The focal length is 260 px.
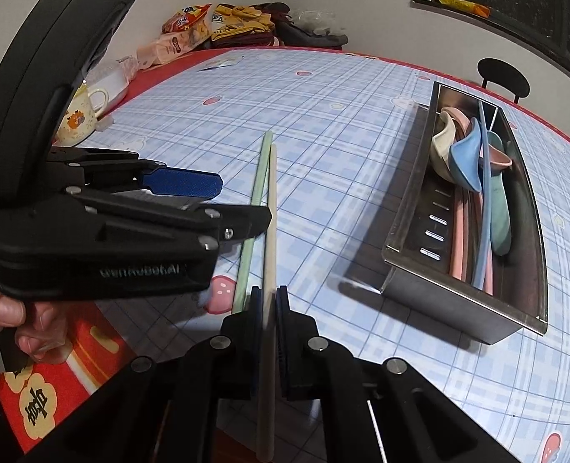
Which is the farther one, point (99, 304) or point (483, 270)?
point (99, 304)

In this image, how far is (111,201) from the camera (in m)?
0.072

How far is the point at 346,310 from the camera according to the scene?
126mm

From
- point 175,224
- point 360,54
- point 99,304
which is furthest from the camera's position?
point 360,54

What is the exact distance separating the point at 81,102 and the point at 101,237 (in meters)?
0.400

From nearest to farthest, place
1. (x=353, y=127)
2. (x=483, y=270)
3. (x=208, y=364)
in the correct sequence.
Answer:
(x=208, y=364) → (x=483, y=270) → (x=353, y=127)

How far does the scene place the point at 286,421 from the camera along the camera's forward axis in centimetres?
9.3

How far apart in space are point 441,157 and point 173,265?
0.608 feet

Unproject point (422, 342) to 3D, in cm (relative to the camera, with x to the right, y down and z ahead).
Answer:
(7.2, 5.7, 11.0)

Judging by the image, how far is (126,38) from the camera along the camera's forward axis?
1.753 ft

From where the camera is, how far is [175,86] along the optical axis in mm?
397

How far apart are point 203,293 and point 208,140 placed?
0.555 ft

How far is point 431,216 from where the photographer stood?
160mm

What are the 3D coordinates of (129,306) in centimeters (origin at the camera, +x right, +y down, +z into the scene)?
(-9.6, 4.7, 13.3)

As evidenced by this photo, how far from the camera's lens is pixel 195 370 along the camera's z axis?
0.063 m

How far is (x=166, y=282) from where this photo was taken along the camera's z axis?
76mm

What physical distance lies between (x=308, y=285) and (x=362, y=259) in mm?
36

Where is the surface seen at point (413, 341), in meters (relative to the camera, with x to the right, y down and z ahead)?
(0.067, 0.056, 0.111)

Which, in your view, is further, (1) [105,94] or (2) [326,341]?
(1) [105,94]

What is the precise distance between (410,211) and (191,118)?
10.99 inches

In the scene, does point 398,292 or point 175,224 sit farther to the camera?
point 398,292

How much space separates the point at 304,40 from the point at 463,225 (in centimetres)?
101.7

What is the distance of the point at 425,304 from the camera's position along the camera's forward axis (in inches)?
4.34
